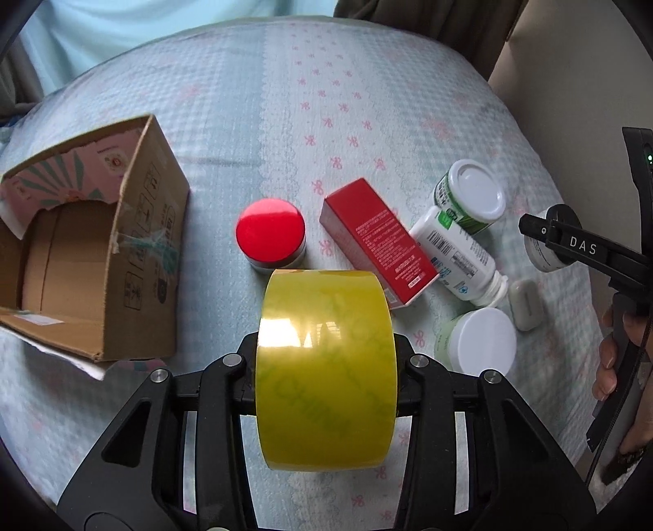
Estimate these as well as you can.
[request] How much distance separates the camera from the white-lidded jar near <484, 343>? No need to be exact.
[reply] 7 in.
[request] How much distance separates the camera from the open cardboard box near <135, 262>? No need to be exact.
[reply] 5 in.
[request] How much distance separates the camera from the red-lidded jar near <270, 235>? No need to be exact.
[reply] 7 in.
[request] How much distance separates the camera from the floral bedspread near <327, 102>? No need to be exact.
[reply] 11 in.
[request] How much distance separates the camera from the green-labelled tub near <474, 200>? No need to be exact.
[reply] 8 in.
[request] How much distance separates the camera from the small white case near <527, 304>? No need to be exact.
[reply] 8 in.
